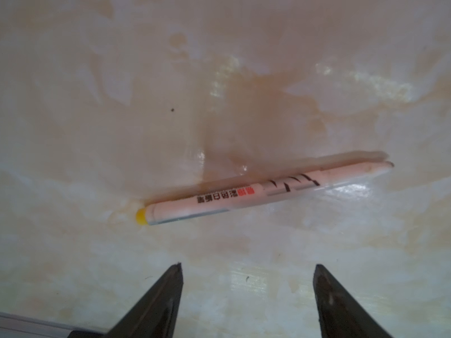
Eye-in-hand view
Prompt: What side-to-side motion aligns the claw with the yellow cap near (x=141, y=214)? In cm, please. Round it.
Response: left by 6

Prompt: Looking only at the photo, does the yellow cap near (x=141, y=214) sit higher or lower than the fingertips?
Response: higher

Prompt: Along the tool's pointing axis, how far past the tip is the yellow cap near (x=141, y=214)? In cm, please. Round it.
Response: 2

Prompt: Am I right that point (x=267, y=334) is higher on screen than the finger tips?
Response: no

